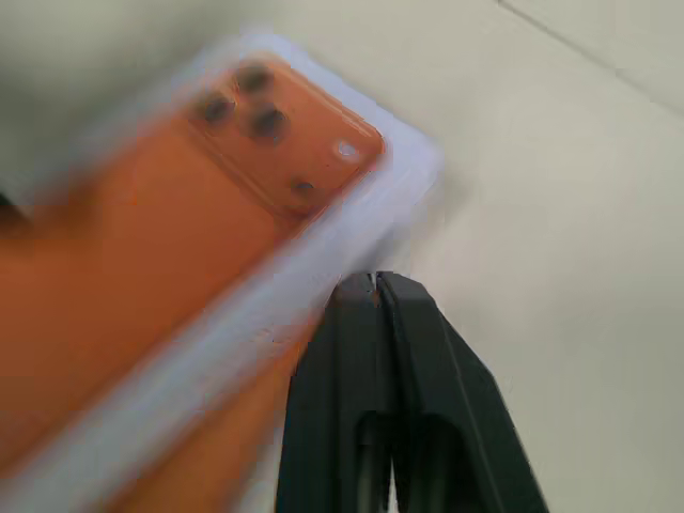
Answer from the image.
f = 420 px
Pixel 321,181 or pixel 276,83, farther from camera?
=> pixel 276,83
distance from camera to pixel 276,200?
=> about 13.2 centimeters
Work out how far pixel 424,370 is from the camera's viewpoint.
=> about 6.2 centimeters
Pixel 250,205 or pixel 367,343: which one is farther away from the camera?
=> pixel 250,205
